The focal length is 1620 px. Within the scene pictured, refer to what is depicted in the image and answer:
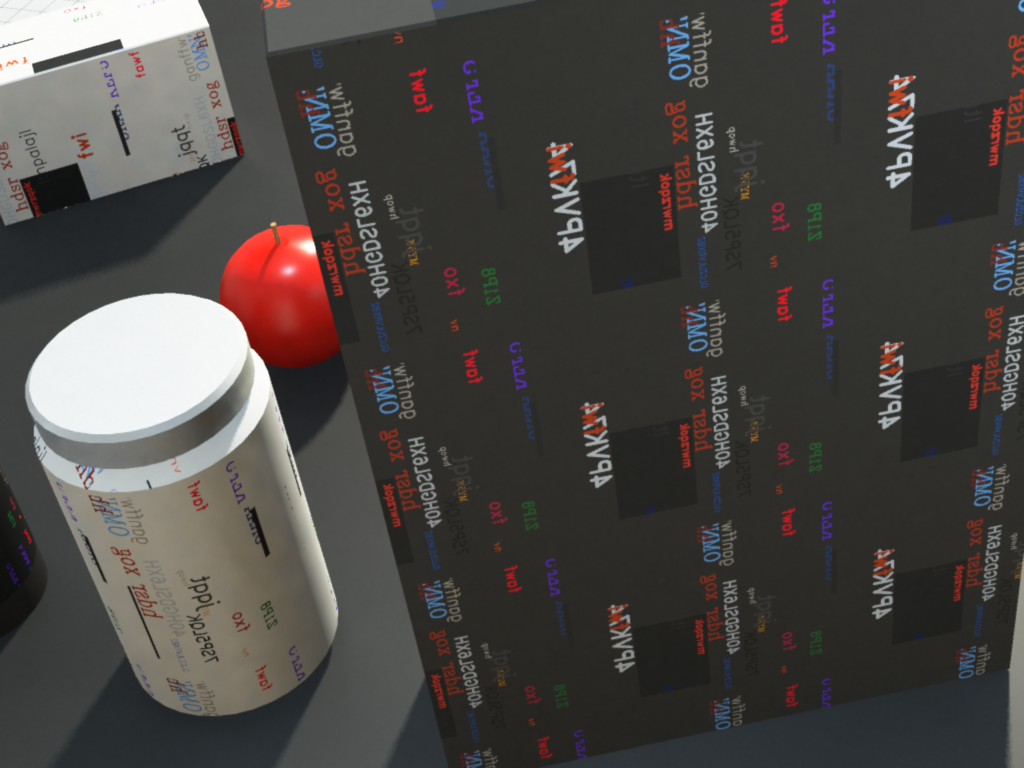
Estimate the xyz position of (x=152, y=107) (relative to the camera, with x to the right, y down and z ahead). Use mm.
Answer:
(-183, -141, 825)

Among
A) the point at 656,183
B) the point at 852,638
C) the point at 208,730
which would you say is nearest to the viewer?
the point at 656,183

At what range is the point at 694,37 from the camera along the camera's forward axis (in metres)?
0.38

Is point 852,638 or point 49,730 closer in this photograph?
point 852,638

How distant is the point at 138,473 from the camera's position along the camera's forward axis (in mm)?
500

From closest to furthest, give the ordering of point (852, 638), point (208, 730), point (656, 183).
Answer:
point (656, 183)
point (852, 638)
point (208, 730)

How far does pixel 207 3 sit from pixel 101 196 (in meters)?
0.20

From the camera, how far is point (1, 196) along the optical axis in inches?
32.54

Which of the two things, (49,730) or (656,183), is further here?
(49,730)

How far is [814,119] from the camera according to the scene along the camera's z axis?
1.298ft

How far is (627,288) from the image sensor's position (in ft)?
1.38

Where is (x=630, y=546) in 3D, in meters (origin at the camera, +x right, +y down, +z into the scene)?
(0.035, 0.048, 0.484)

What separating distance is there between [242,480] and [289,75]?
185 millimetres

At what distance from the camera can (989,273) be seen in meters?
0.44

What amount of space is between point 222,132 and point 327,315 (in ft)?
0.66

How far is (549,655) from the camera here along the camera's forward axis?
510 mm

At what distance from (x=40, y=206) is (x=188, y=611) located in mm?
370

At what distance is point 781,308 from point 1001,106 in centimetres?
7.6

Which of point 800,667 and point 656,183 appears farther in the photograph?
point 800,667

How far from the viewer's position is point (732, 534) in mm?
487

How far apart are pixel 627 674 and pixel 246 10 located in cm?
59.4

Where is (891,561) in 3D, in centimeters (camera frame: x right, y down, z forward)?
(11.9, 5.6, 50.7)

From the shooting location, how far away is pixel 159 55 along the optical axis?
810 mm
